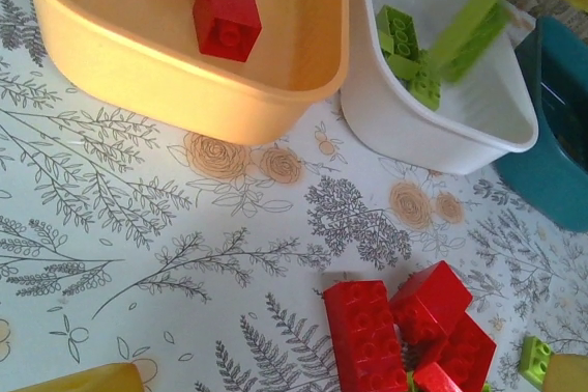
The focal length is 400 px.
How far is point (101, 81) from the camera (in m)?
0.20
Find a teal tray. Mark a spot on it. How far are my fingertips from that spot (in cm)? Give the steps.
Where the fingertips would meet: pixel (342, 379), depth ~ 9.4 cm
Teal tray: pixel (580, 128), depth ~ 51.3 cm
Forward = object depth - fingertip depth = 51.3 - 9.4 = 41.9 cm
Right of the fingertips ~ 31.4 cm
Down from the fingertips ~ -16.8 cm
Straight-line distance = sqrt(forward**2 + right**2 + down**2) = sqrt(41.9**2 + 31.4**2 + (-16.8)**2) = 55.0 cm
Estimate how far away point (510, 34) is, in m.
0.55
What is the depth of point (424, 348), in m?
0.25
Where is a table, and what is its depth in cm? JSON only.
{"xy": [155, 242], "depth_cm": 20.4}
